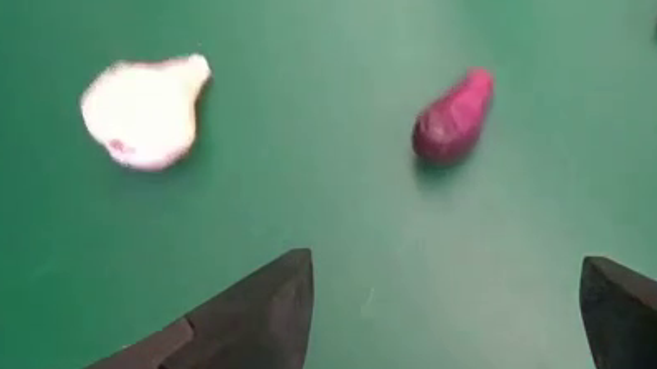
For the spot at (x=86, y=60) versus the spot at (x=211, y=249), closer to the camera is the spot at (x=211, y=249).
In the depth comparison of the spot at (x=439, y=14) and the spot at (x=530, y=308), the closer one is the spot at (x=530, y=308).
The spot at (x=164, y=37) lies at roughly 299 mm from the camera.
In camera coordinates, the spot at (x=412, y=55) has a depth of 267 mm.
